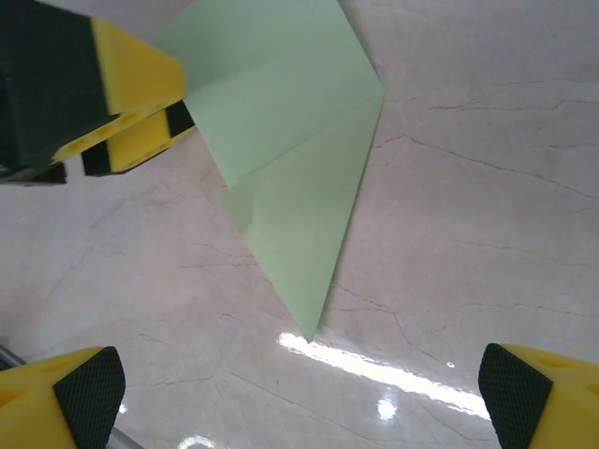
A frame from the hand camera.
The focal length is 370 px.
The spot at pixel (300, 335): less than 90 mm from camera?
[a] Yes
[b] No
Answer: b
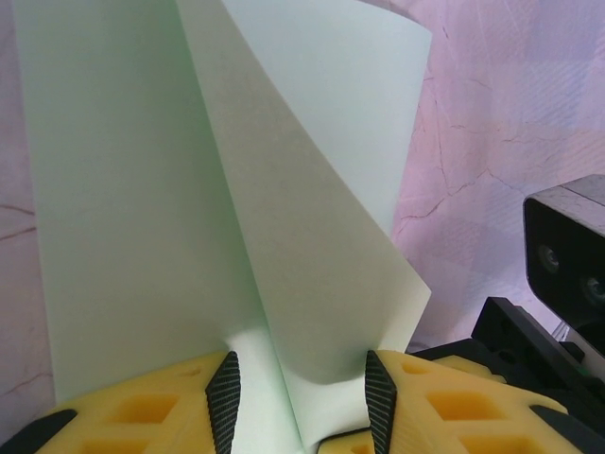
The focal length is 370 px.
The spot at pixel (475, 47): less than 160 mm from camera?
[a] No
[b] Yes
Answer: b
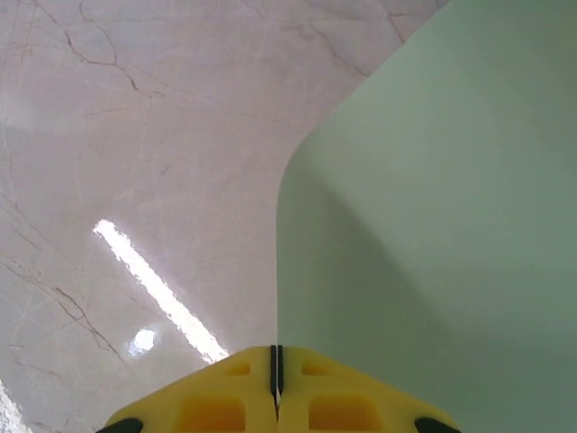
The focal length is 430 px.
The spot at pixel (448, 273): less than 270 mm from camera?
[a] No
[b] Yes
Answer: b
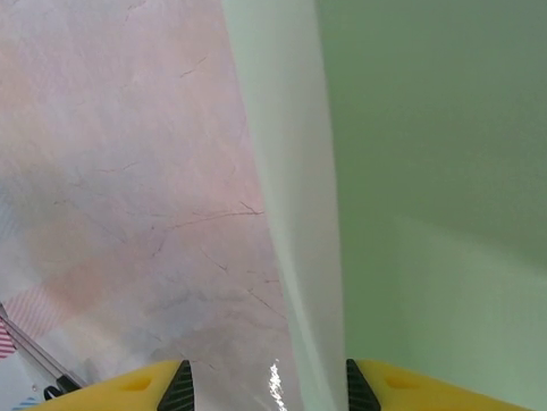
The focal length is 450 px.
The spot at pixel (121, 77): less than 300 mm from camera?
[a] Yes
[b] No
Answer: a
